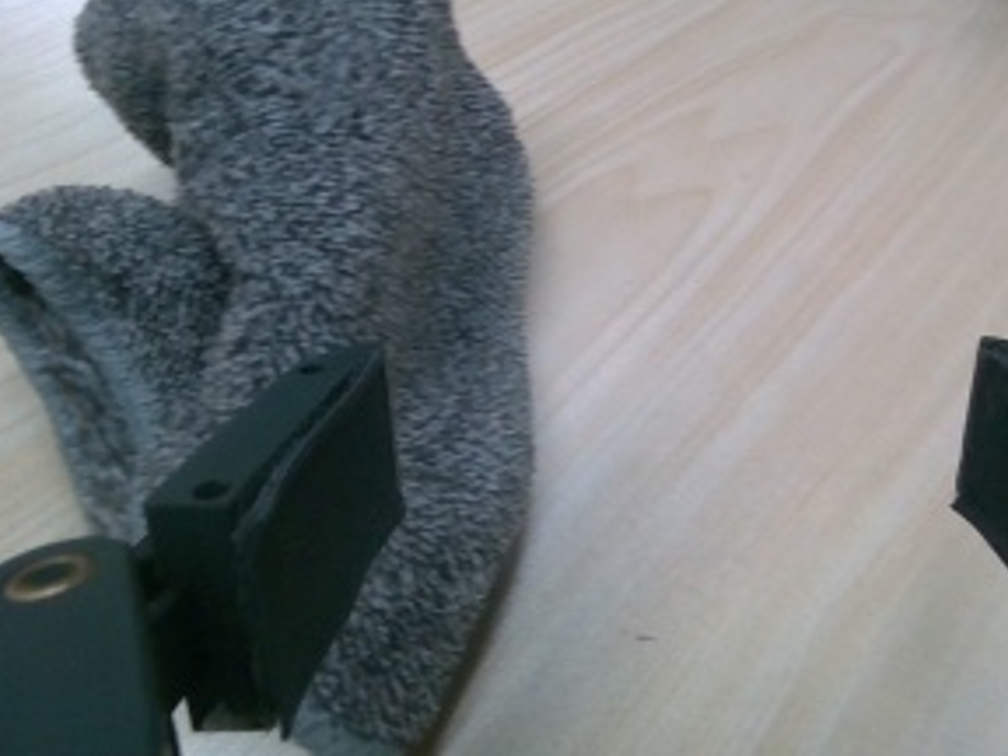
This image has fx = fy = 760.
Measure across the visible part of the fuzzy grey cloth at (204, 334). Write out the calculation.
Real size: about 10.3 cm
Endpoints: (5, 334), (523, 334)
Apparent size = 523 - 5 = 518 px
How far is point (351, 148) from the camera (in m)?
0.130
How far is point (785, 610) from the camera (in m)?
0.157
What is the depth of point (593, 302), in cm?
19.4
